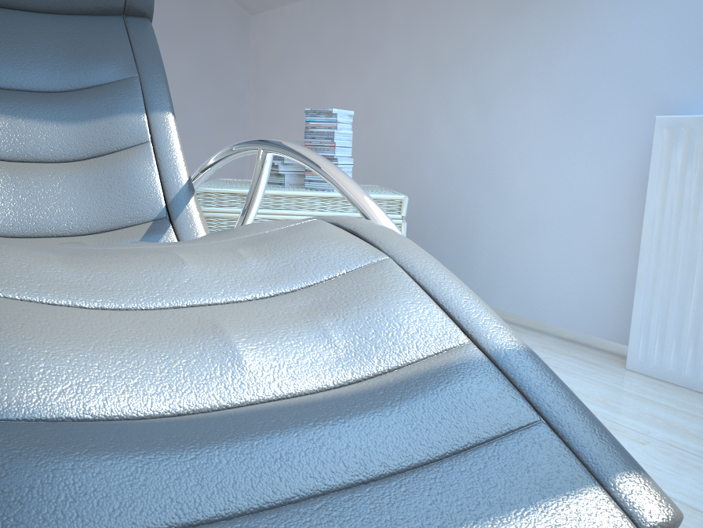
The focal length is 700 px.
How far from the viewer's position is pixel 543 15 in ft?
8.60

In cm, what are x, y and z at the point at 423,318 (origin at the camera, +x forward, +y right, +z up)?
(79, 8, -6)

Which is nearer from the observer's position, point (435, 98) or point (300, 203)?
point (300, 203)

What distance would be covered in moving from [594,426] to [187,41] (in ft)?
13.7

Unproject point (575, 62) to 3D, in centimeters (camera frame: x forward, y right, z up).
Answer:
(251, 80, 72)

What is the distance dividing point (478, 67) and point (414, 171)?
583 mm

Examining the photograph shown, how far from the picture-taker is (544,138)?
2645 mm

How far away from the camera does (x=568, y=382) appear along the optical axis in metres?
2.10

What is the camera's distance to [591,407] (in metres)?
1.89

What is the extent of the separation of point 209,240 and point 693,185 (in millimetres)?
1618

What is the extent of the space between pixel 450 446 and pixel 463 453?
13 millimetres

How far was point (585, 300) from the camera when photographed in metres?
2.53

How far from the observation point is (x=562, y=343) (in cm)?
254

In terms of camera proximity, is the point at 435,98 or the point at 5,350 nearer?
the point at 5,350

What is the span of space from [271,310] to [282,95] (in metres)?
3.70

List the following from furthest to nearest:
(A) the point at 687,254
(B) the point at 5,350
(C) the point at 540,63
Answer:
1. (C) the point at 540,63
2. (A) the point at 687,254
3. (B) the point at 5,350

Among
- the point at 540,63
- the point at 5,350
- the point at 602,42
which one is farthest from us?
the point at 540,63

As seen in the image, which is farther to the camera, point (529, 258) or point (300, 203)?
point (529, 258)

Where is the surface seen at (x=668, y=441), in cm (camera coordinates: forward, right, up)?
(168, 76, -43)

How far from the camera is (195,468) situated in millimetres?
527

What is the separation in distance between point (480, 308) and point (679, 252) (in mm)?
1507

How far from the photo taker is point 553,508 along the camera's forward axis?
59cm

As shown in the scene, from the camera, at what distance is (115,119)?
163cm
